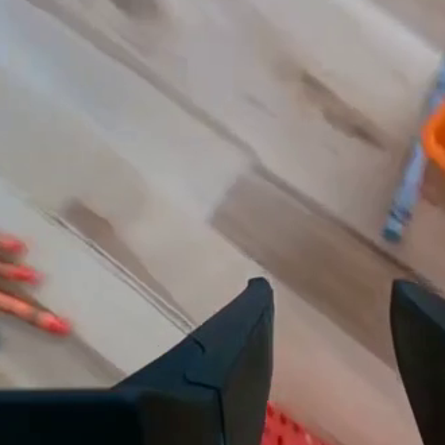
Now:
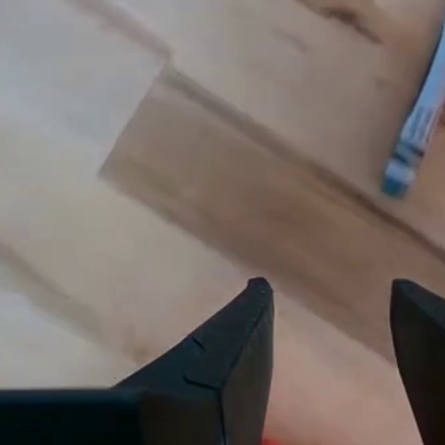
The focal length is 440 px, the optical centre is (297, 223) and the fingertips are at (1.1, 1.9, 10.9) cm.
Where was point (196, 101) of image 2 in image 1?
[269, 181]
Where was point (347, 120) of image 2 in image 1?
[362, 194]
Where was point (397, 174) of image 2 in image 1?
[393, 227]
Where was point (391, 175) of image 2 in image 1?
[390, 228]
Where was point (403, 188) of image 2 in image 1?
[398, 237]
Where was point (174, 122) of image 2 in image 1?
[255, 193]
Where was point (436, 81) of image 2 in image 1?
[414, 169]
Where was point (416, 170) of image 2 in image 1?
[406, 225]
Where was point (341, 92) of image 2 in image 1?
[358, 177]
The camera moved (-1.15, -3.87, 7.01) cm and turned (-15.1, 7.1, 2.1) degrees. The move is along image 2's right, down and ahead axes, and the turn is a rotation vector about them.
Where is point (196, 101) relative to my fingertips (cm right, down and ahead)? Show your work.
Match in image 1: (269, 181)
Lens distortion: small
With the camera's turn undone = (269, 181) rotated by (15.1, -7.1, -2.1) degrees = (206, 58)
Parallax in y = 58 - 101 = -43 px
Pixels from centre = 58 - 223 = -165 px
Depth = (focal length * move down - pixels from centre * move ahead) / parallax = (440 * (-3.87) - (-165) * 7.01) / (-43) = (-1702.8 - (-1156.65)) / (-43) = -546.15 / (-43) = 12.7 cm
Right of the camera = (x - centre x) * depth / focal length = (196 - 297) * 12.7 / 440 = -2.9 cm
Down from the camera = (y - centre y) * depth / focal length = (101 - 223) * 12.7 / 440 = -3.5 cm
Offset = (right, down, depth) - fingertips = (-2.9, -3.5, 12.7) - (1.1, 1.9, 10.9) = (-4.0, -5.4, 1.8) cm
If I closed now, would that point be between the fingertips? no
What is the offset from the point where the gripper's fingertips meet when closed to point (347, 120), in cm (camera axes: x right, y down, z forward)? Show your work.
Match in image 1: (362, 194)
Lens distortion: small
With the camera's turn undone = (362, 194) rotated by (15.1, -7.1, -2.1) degrees = (305, 72)
Parallax in y = 72 - 120 = -48 px
Pixels from centre = 72 - 223 = -151 px
Depth = (focal length * move down - pixels from centre * move ahead) / parallax = (440 * (-3.87) - (-151) * 7.01) / (-48) = (-1702.8 - (-1058.51)) / (-48) = -644.29 / (-48) = 13.4 cm
Right of the camera = (x - centre x) * depth / focal length = (347 - 297) * 13.4 / 440 = 1.5 cm
Down from the camera = (y - centre y) * depth / focal length = (120 - 223) * 13.4 / 440 = -3.1 cm
Offset = (right, down, depth) - fingertips = (1.5, -3.1, 13.4) - (1.1, 1.9, 10.9) = (0.4, -5.0, 2.5) cm
If I closed now, would that point be between the fingertips? no
